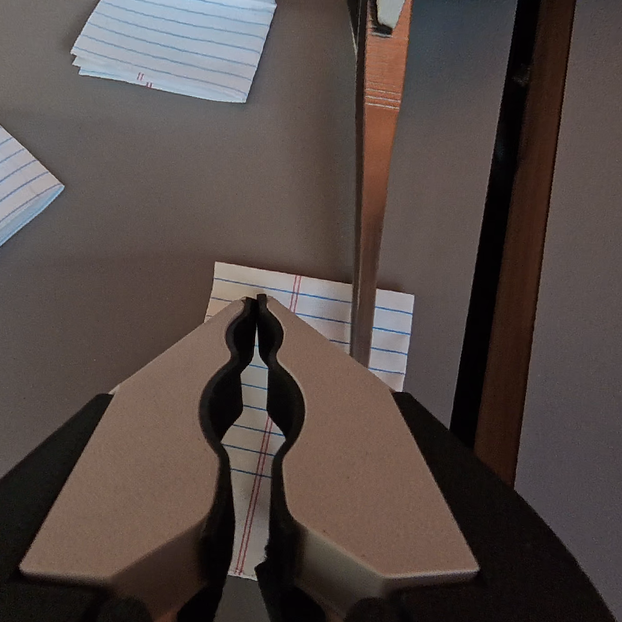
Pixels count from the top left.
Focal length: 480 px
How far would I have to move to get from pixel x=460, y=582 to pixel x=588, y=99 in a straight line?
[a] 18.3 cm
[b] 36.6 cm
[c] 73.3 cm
a
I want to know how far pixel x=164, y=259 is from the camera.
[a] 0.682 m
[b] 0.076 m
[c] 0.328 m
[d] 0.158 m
d
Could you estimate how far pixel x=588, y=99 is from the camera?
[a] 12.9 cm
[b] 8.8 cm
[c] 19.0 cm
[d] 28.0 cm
c
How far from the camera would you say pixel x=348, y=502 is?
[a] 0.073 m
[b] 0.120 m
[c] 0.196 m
a
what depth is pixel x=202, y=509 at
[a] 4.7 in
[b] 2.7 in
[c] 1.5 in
b
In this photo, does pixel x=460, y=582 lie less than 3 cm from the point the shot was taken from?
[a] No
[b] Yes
a
